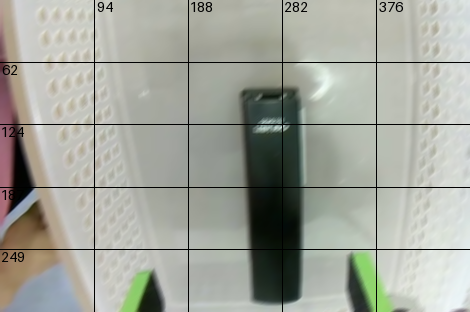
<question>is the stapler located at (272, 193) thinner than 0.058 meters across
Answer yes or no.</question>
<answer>yes</answer>
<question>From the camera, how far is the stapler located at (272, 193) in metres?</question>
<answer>In camera coordinates, the stapler located at (272, 193) has a depth of 0.173 meters.</answer>
